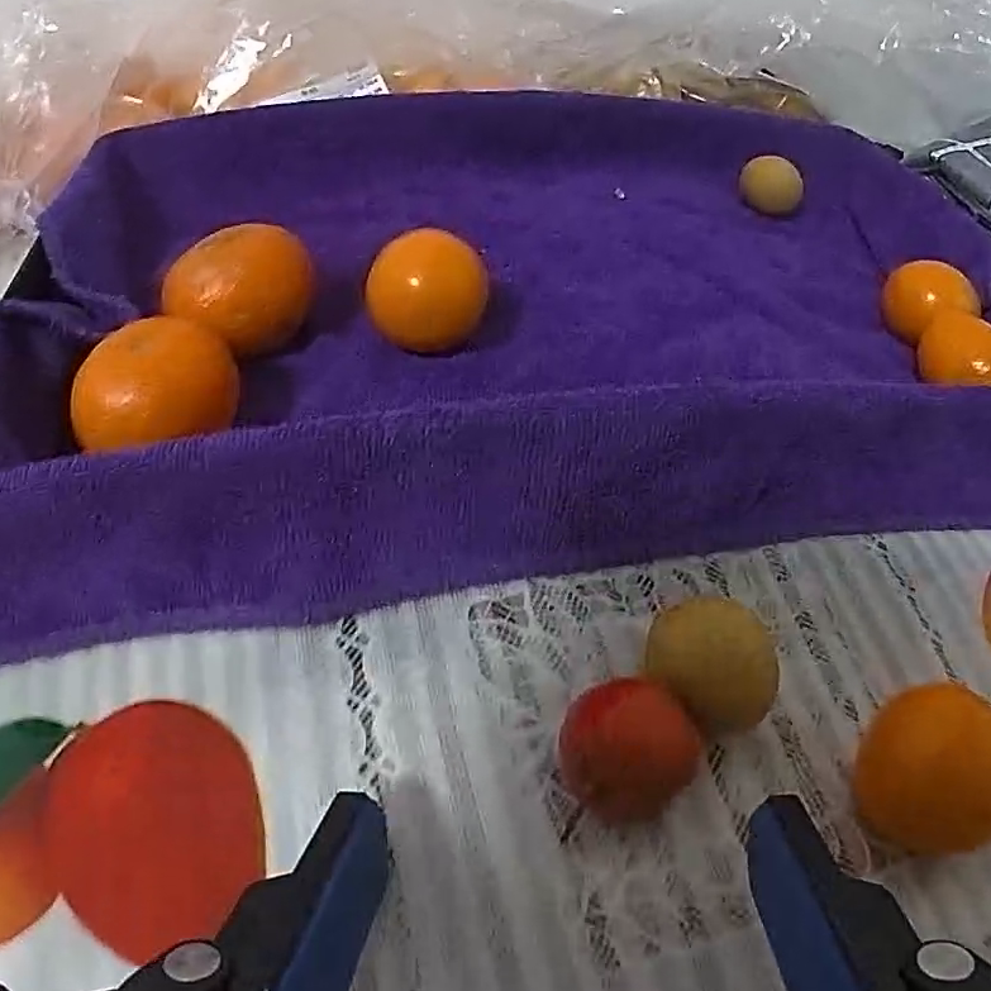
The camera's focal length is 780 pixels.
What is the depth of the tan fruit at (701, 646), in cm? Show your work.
Physical span ~ 2.6 cm
Opposite edges: (663, 610), (769, 710)
Span in the image = sqrt((769 - 663)**2 + (710 - 610)**2) = 146 px
Distance = focal length * physical span / span in the image = 780 * 2.6 / 146 = 13.9 cm
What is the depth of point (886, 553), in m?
0.180
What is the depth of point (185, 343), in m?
0.150
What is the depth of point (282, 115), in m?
0.236
